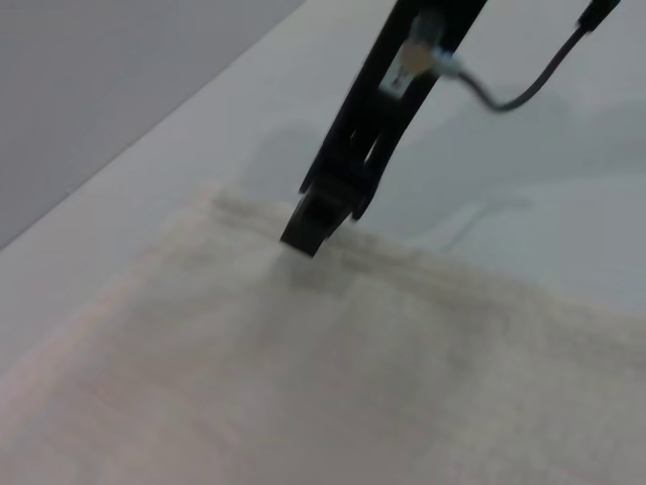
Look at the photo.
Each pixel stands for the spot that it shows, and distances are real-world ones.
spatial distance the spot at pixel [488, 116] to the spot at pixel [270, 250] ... 16.0 centimetres.
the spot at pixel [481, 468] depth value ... 22.3 centimetres.
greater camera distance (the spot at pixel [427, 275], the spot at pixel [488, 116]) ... The spot at pixel [488, 116].
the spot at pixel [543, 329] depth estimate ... 26.0 centimetres.
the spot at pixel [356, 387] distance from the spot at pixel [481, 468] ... 5.9 centimetres.
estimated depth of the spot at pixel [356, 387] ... 25.9 centimetres.
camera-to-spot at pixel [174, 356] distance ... 29.1 centimetres.
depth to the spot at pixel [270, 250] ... 33.0 centimetres.
